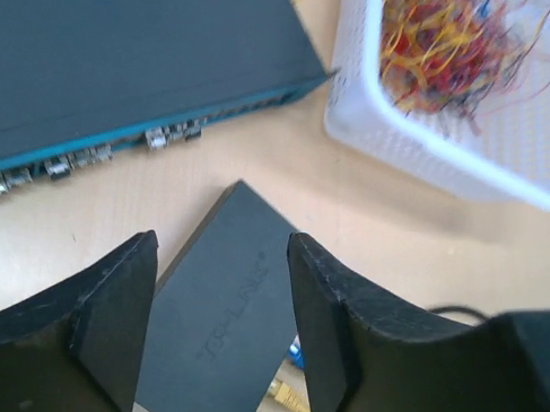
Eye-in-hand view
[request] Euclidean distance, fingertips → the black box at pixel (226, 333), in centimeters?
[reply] Approximately 15.7 cm.
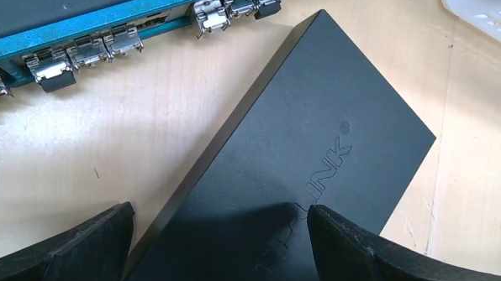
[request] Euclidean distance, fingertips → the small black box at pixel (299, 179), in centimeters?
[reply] Approximately 4.0 cm.
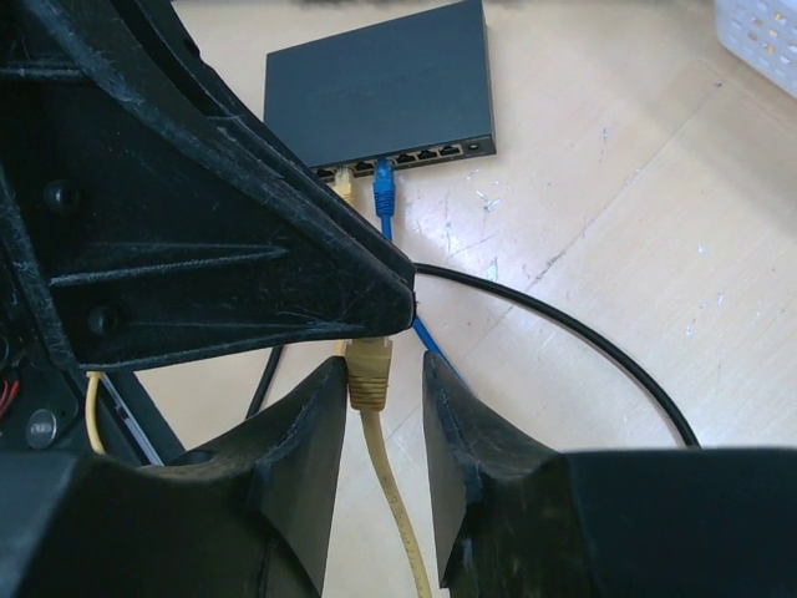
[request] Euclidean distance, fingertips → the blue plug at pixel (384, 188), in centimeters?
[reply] Approximately 18.6 cm.
